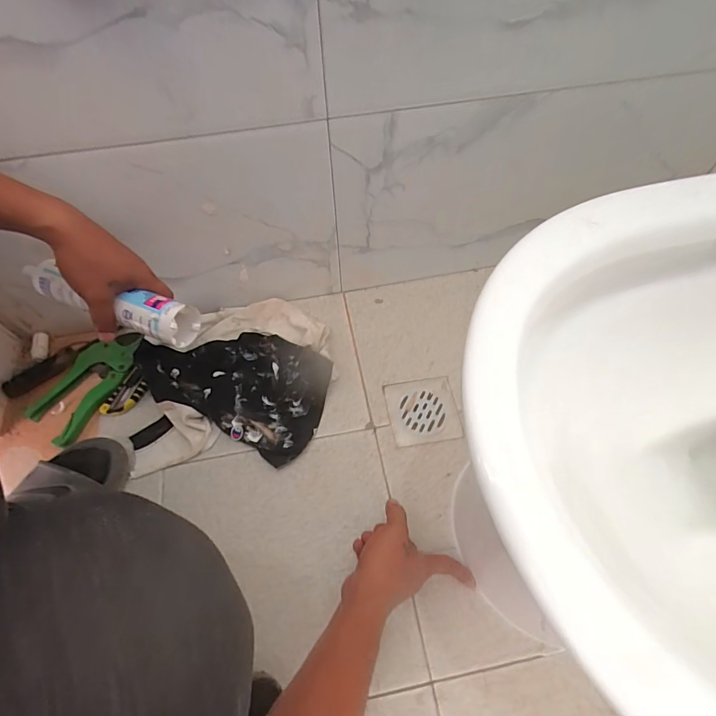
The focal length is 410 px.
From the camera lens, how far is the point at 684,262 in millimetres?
319

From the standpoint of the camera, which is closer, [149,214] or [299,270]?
[149,214]

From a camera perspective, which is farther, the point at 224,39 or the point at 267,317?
the point at 267,317

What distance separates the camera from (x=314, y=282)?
68.1cm

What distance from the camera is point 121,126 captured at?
418 millimetres

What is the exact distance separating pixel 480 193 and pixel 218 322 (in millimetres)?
441

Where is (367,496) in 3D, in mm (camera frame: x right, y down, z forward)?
(13, 185, 544)

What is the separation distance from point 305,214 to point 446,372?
0.31 metres

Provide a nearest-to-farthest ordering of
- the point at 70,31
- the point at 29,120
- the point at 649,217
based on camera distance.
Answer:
the point at 649,217 < the point at 70,31 < the point at 29,120

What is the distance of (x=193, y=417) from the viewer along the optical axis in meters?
0.57

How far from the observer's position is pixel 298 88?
0.42 metres

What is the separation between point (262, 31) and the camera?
14.74 inches

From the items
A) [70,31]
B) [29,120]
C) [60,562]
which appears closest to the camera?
[60,562]

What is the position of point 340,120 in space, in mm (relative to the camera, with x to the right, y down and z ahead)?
(-20, -270, 464)

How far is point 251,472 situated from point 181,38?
48.6cm

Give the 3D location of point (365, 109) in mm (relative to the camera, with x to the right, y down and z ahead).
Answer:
(8, -274, 448)

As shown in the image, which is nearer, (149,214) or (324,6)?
(324,6)

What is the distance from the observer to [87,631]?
13.4 centimetres

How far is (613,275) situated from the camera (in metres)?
0.32

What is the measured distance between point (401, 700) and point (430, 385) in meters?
0.38

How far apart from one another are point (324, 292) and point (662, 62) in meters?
0.53

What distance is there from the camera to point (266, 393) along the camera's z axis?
603 millimetres

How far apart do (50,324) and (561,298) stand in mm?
712
